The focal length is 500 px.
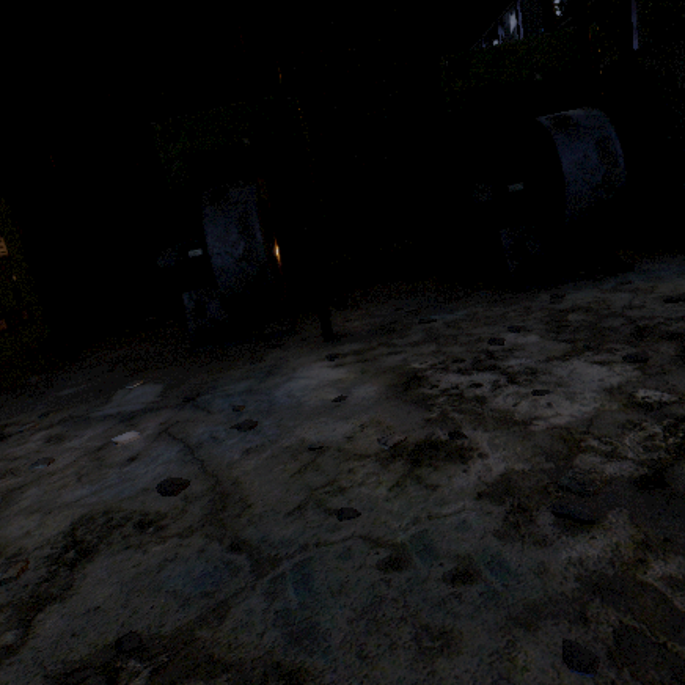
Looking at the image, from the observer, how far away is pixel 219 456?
324cm

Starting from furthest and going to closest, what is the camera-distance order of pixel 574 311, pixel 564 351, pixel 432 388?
pixel 574 311 → pixel 564 351 → pixel 432 388

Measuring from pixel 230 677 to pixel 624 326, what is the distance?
3892 millimetres

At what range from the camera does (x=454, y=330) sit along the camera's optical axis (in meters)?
5.00

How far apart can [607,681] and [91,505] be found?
2637 mm

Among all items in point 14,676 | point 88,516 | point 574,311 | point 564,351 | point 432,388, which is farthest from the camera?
point 574,311

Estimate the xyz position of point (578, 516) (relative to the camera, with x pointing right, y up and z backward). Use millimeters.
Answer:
(933, -686, -2087)

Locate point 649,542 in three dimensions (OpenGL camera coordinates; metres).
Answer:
(1.11, -0.72, -1.93)

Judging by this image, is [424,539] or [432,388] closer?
[424,539]

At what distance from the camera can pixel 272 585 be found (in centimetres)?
203

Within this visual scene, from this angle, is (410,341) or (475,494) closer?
(475,494)

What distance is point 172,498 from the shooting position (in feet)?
9.27

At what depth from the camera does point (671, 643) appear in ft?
5.05

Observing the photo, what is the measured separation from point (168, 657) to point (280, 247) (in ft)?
19.4

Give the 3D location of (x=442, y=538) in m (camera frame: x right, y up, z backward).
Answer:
(0.40, -0.80, -2.13)

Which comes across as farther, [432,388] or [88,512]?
[432,388]

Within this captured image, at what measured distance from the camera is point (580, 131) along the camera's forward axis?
559 centimetres

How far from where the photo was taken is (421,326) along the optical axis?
5.40 meters

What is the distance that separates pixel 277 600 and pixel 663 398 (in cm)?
238

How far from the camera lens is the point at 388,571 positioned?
2.00 metres

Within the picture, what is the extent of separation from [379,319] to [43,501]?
396 cm

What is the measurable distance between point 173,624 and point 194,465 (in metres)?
1.33

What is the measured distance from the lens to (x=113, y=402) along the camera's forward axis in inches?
188
